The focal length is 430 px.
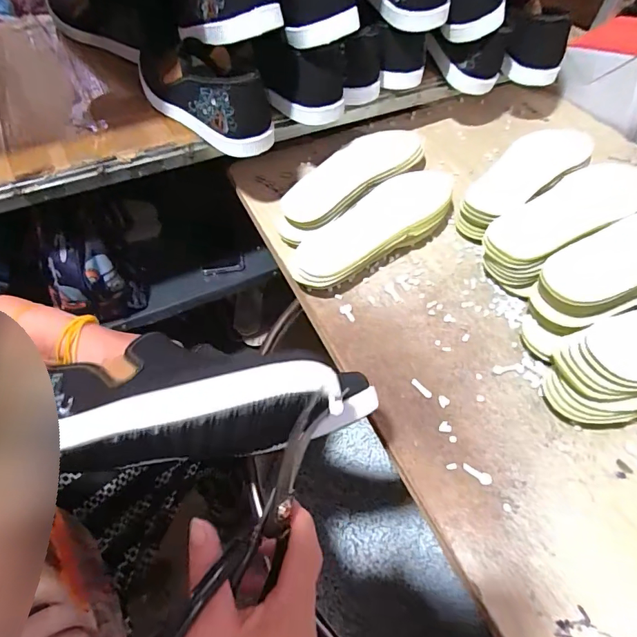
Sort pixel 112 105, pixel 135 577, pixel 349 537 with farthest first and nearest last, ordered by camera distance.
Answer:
pixel 349 537, pixel 112 105, pixel 135 577

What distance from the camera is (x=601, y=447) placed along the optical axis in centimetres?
42.2

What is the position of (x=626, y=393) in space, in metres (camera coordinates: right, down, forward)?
(0.267, 0.066, 0.397)

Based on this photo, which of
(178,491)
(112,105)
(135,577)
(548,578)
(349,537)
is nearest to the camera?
(548,578)

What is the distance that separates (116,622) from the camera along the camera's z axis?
13.02 inches

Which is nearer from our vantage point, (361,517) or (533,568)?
(533,568)

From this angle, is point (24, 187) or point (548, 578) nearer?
point (548, 578)

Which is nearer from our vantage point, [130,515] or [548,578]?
[548,578]

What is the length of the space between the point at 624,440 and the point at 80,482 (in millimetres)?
535

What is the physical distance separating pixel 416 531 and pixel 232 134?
73.5 cm

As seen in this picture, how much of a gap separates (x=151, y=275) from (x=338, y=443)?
0.511 metres

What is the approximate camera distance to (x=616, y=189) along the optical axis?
554mm

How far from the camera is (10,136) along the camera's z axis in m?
0.521

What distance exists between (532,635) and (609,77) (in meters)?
0.777

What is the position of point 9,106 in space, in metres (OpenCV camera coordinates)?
(-0.437, -0.299, 0.569)

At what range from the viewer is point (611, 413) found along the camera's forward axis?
15.80 inches

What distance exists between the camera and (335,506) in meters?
0.786

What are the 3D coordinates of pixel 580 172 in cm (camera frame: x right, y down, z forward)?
(33.3, -18.8, 58.0)

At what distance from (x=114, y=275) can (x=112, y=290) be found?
0.098 ft

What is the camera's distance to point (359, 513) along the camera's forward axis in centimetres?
79.4

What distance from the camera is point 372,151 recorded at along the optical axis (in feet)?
2.018

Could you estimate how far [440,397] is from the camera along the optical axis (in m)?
0.441

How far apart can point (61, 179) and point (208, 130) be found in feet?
0.607
